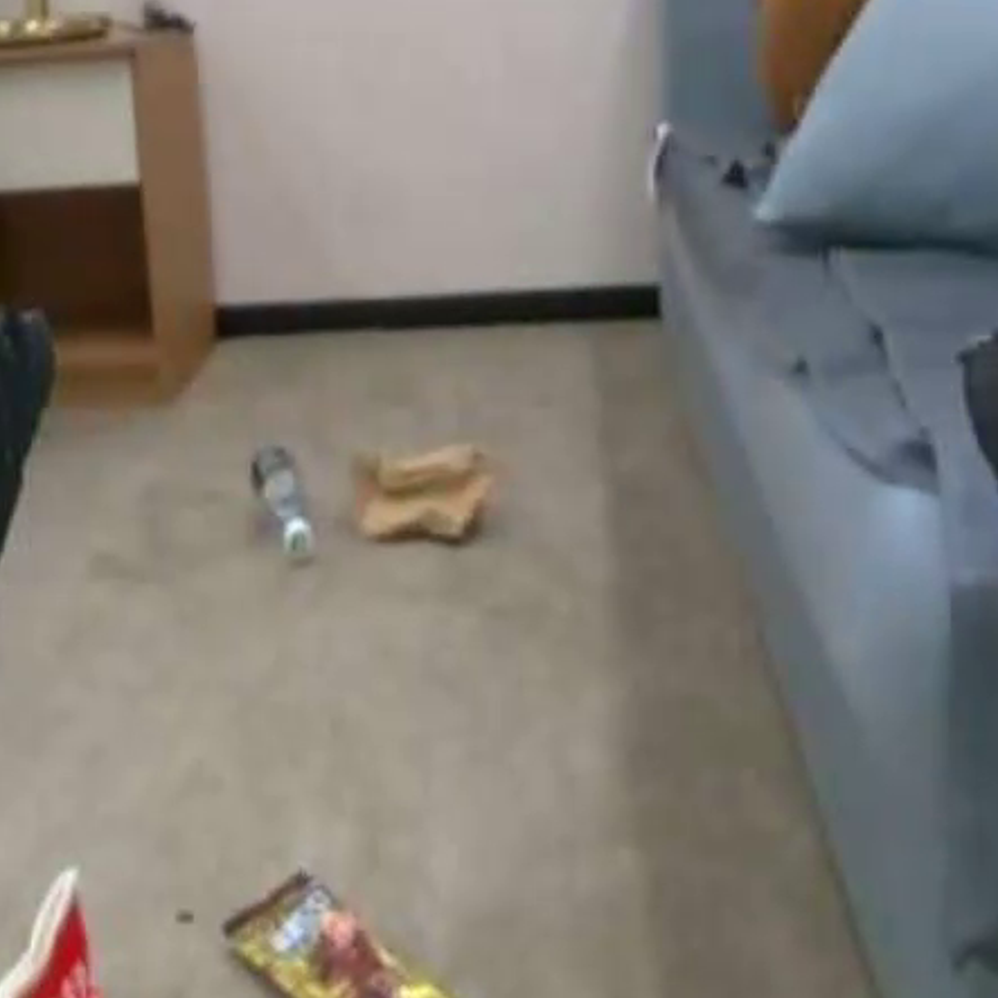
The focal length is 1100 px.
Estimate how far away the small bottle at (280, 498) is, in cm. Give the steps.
True span ≈ 13.8 cm
Edge pixels: (266, 446), (297, 561)
Span in pixels = √((297 - 266)² + (561 - 446)²) = 119 px
Distance from the camera = focal length × true span / span in pixels = 1100 × 13.8 / 119 = 127.6 cm
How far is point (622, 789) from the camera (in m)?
0.898
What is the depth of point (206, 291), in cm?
199.4
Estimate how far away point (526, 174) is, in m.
1.960
